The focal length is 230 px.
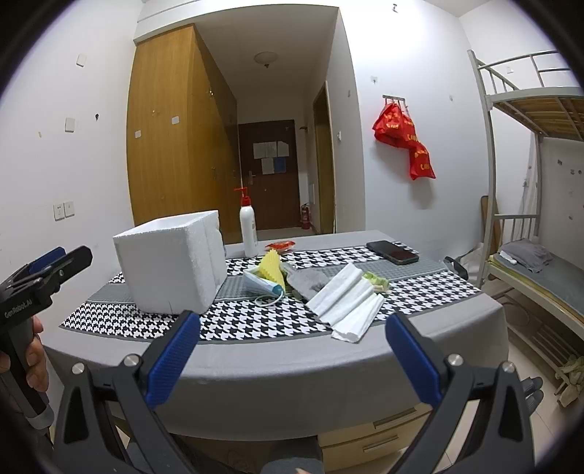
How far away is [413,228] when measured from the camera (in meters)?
1.627

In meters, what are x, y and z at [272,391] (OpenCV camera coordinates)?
(-0.025, 0.184, 0.245)

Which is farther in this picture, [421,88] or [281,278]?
[421,88]

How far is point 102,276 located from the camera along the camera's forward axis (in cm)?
109.5

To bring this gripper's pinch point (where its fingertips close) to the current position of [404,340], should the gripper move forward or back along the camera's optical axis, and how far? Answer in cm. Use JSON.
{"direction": "back", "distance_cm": 4.4}

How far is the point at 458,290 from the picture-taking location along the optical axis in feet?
1.181

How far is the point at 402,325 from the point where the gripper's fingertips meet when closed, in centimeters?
6.3

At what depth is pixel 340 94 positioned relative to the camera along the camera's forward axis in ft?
5.336

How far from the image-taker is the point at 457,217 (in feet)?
5.364

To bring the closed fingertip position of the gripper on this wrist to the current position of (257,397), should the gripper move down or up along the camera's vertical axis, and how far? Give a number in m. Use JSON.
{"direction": "down", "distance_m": 0.162}

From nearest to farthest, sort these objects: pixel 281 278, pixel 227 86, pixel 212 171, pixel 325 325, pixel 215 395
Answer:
pixel 215 395, pixel 325 325, pixel 281 278, pixel 212 171, pixel 227 86

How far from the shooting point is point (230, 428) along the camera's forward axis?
26.1cm

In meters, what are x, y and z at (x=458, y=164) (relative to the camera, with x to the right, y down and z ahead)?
(1.492, -0.754, 1.488)

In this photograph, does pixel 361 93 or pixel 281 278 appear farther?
pixel 361 93

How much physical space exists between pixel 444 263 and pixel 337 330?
1790mm

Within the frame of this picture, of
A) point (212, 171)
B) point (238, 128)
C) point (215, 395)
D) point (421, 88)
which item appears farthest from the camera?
point (238, 128)

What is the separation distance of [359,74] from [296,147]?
269.9 cm

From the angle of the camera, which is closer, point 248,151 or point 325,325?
point 325,325

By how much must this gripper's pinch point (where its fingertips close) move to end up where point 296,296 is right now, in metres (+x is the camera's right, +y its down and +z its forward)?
(0.006, 0.055, 0.287)

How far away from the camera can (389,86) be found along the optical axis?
4.176 feet

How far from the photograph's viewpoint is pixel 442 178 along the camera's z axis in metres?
1.519

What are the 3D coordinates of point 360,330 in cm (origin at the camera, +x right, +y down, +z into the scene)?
(9.5, 11.5, 28.8)

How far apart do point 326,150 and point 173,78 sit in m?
2.147

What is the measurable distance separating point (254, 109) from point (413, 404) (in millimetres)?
4451

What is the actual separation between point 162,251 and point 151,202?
154.4 centimetres

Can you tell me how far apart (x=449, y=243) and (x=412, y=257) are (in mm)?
1640

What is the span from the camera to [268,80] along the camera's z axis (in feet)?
9.195
